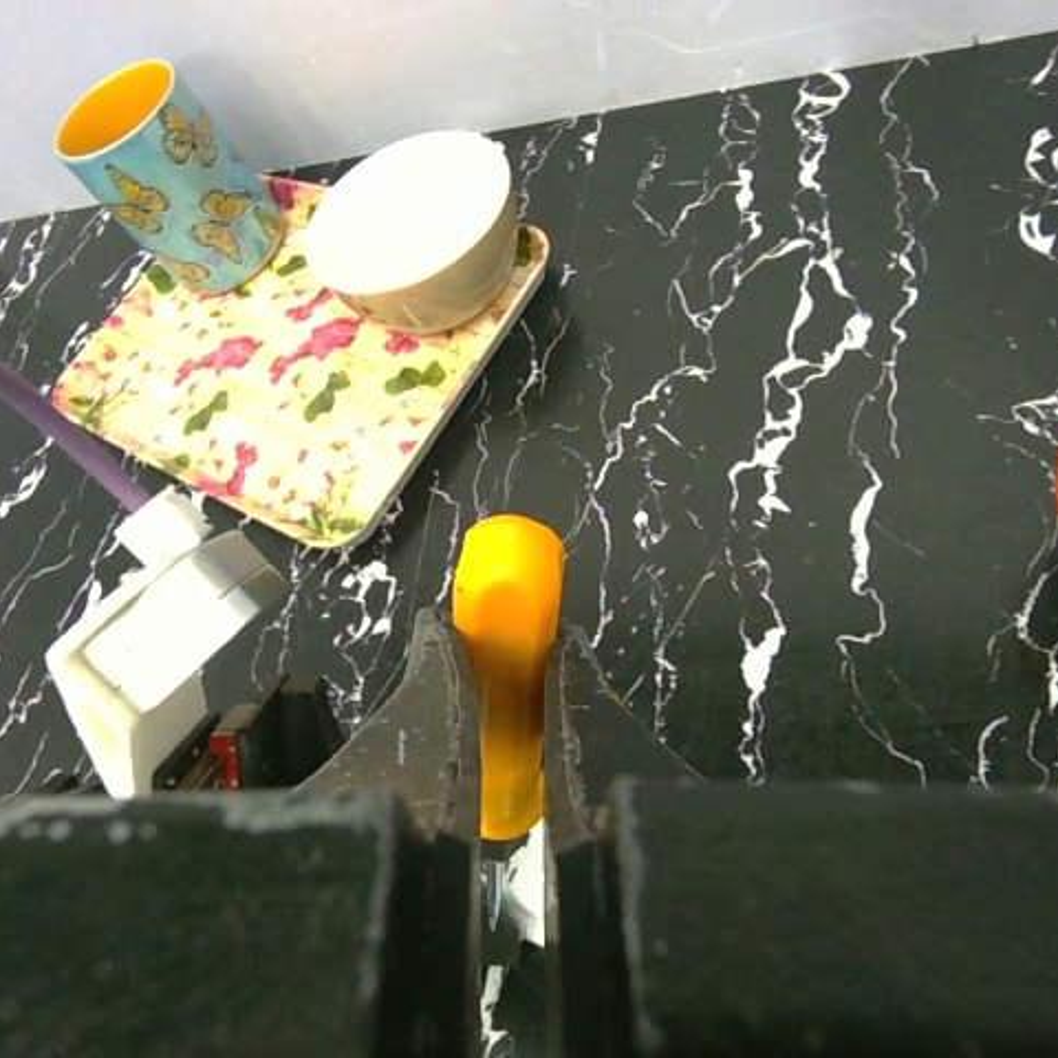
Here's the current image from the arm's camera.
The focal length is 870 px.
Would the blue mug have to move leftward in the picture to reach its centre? no
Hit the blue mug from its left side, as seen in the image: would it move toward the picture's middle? yes
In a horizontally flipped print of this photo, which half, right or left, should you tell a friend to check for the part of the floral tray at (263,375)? right
